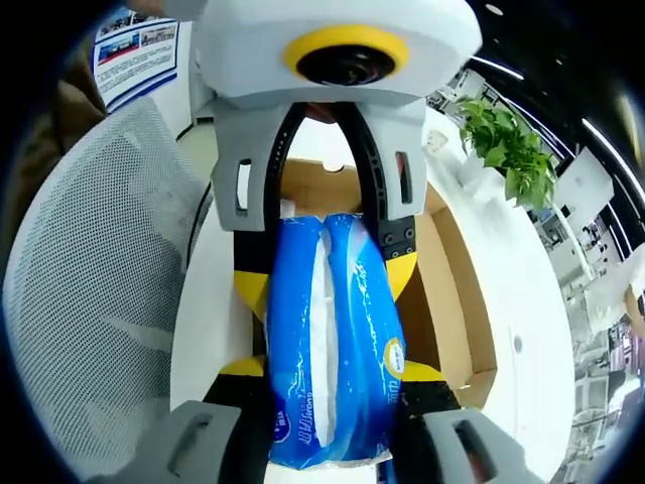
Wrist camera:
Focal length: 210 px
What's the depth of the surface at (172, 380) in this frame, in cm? 16.1 cm
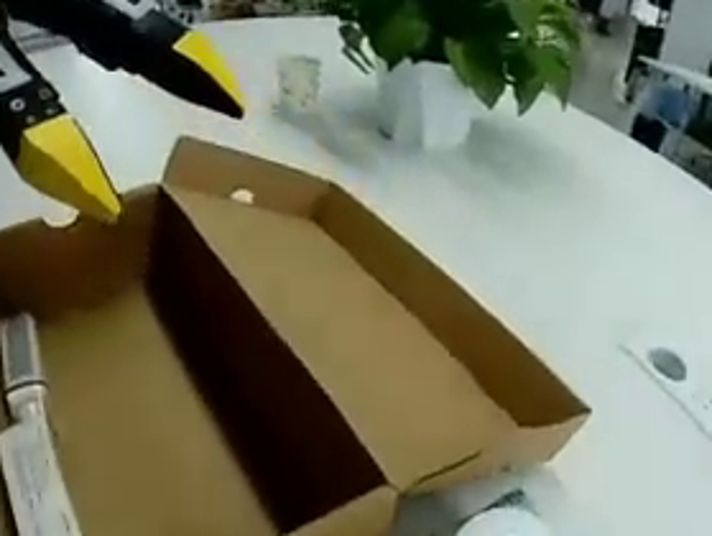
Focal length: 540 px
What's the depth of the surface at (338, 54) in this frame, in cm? 121.5 cm
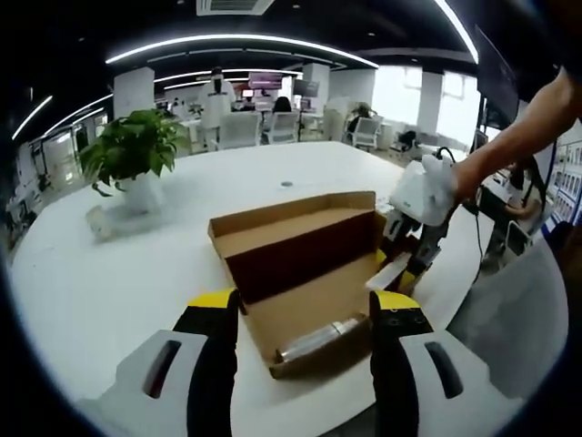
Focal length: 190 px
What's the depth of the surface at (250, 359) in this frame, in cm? 19.4 cm
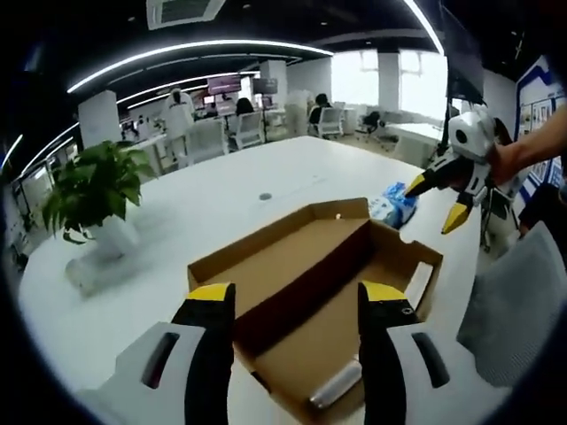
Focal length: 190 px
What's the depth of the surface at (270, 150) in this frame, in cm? 101.6 cm
